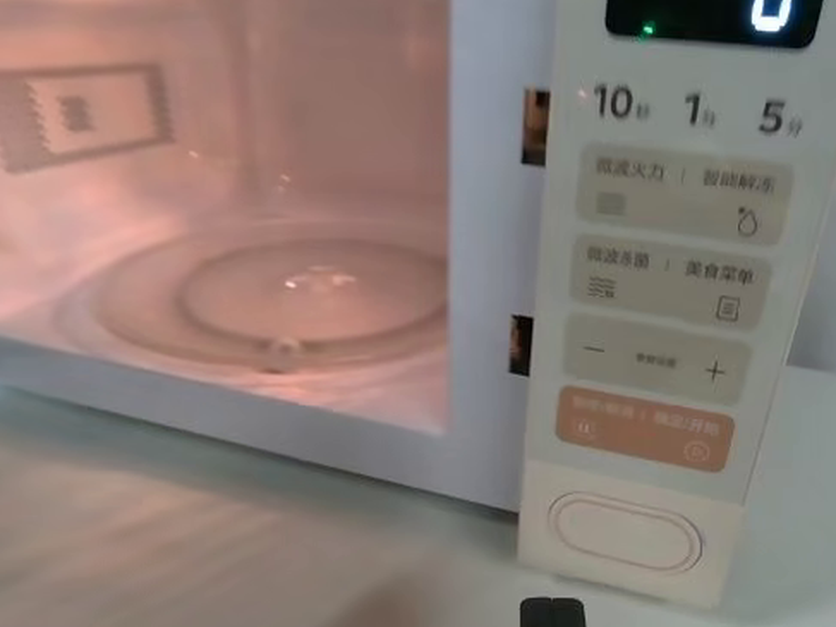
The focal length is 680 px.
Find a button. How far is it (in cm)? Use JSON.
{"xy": [625, 533], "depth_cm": 25.4}
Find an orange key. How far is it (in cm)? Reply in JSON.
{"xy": [646, 430], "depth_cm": 23.1}
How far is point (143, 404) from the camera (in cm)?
34.1
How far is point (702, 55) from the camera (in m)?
0.175
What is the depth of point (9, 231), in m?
0.393
